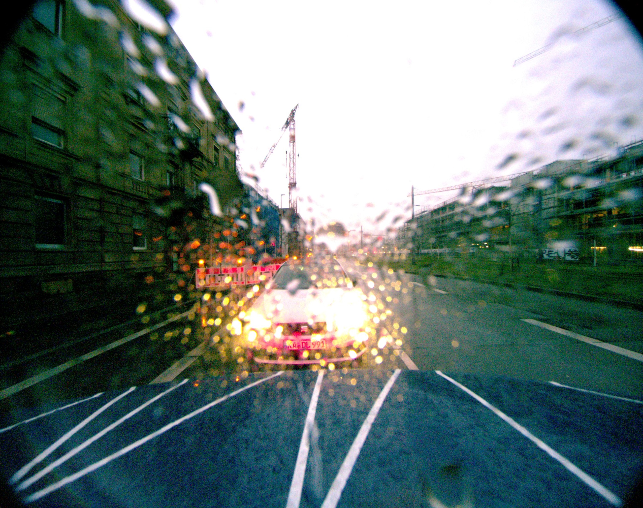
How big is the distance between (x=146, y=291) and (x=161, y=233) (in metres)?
4.45

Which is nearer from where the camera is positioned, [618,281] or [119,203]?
[119,203]

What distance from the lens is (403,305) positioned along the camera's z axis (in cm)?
677

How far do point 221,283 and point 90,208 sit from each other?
595 cm

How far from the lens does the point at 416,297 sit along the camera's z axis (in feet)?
25.9

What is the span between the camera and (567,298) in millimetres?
6605

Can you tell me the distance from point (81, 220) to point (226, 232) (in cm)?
1300

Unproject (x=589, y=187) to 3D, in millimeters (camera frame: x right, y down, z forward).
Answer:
(46560, -12033, 39453)

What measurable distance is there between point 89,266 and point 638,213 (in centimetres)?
6014

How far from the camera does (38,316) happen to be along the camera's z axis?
233 inches

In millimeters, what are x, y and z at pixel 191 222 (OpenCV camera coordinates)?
(-9225, -2352, 15843)

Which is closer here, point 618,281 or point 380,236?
point 618,281

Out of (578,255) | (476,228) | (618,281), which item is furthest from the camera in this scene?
(476,228)

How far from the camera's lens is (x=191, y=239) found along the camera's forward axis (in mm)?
15905

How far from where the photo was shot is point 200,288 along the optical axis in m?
10.2

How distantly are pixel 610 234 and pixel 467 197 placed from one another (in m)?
40.6

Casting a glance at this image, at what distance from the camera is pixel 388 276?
1464 cm

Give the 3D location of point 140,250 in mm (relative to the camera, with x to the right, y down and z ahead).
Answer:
(-9530, -318, 11804)

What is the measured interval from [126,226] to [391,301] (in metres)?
12.4

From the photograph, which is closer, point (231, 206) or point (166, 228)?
point (166, 228)

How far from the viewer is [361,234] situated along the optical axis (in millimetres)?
67892

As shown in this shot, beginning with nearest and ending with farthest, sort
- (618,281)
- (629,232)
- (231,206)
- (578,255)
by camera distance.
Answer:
(618,281) < (231,206) < (629,232) < (578,255)

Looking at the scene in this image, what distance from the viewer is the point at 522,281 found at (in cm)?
1124
